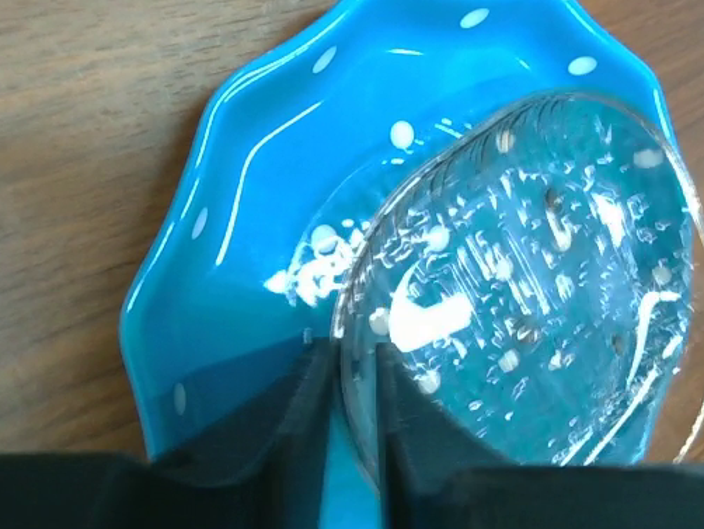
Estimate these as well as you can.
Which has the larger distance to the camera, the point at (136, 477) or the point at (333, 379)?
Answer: The point at (333, 379) is farther.
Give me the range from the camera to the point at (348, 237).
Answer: Around 148 mm.
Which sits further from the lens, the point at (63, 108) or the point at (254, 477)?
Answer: The point at (63, 108) is the farther one.
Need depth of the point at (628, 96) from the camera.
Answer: It's roughly 174 mm from the lens.
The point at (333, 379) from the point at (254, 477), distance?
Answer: 80 mm or so.
